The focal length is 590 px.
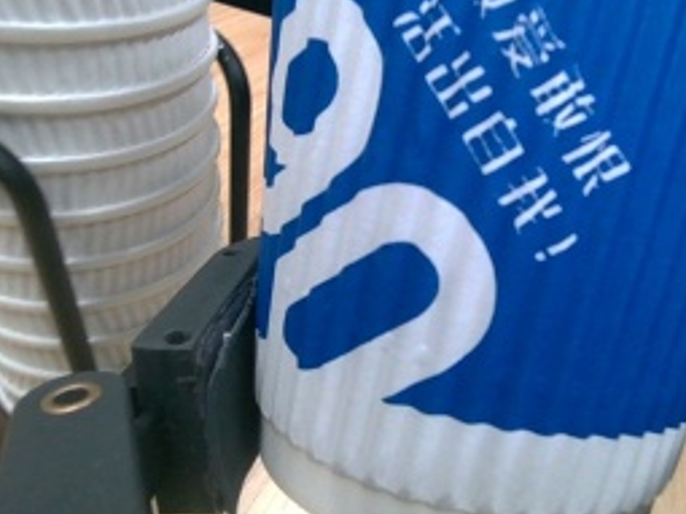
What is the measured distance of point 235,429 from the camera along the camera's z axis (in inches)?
3.15

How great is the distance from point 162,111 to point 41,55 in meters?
0.029

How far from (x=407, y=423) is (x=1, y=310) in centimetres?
14.5

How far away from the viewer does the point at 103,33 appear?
125mm

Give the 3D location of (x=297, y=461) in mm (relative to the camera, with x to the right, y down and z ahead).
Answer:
(-5, 25, 74)

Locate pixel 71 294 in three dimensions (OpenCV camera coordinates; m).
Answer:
(-0.067, 0.009, 0.155)

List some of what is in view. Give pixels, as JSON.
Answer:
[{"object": "black wire holder", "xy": [22, 189]}]

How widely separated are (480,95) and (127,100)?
106mm

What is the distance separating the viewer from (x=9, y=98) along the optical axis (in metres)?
0.127

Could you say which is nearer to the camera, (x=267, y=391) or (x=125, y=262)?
(x=267, y=391)

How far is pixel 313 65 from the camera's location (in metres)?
0.059

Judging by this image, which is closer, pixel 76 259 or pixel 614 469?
pixel 614 469

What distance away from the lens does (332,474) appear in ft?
0.231

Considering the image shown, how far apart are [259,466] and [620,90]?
0.193 metres

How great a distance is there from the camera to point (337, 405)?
67mm

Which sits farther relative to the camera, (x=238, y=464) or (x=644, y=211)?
(x=238, y=464)

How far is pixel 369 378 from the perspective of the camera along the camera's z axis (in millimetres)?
64

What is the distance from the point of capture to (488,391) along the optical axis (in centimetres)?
6.0
